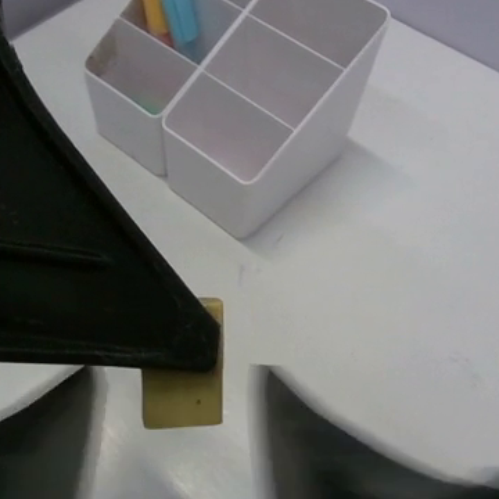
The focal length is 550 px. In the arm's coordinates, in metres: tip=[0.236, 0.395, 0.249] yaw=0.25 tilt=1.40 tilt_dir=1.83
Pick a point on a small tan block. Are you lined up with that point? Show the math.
Small tan block: at (179, 399)
Where the gripper would land if lowered vertically: (175, 379)
Gap right in the picture ≈ 0.002 m
Gap up in the picture ≈ -0.009 m
Picture right, in the arm's axes = (cos(yaw), sin(yaw)) = (cos(0.25), sin(0.25)) = (0.969, 0.247)
Picture up, in the arm's axes = (-sin(yaw), cos(yaw)) = (-0.247, 0.969)
Move = gap right · picture right + gap up · picture up = 0.002 · (0.969, 0.247) + (-0.009) · (-0.247, 0.969) = (0.004, -0.008) m
Goal = tip + move = (0.236, 0.395) + (0.004, -0.008) = (0.240, 0.387) m
Distance to move = √(0.004² + (-0.008)²) = 0.009 m
Lined up (within 0.02 m)? 0.009 < 0.02, so yes
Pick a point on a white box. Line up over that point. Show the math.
White box: at (244, 122)
Where the gripper would land if lowered vertically: (175, 379)
Gap right in the picture ≈ 0.034 m
Gap up in the picture ≈ 0.274 m
Picture right, in the arm's axes = (cos(yaw), sin(yaw)) = (cos(0.25), sin(0.25)) = (0.969, 0.247)
Picture up, in the arm's axes = (-sin(yaw), cos(yaw)) = (-0.247, 0.969)
Move = gap right · picture right + gap up · picture up = 0.034 · (0.969, 0.247) + 0.274 · (-0.247, 0.969) = (-0.035, 0.274) m
Goal = tip + move = (0.236, 0.395) + (-0.035, 0.274) = (0.201, 0.669) m
Distance to move = √((-0.035)² + 0.274²) = 0.276 m
Already lined up (within 0.02 m)? 0.276 ≥ 0.02, so no
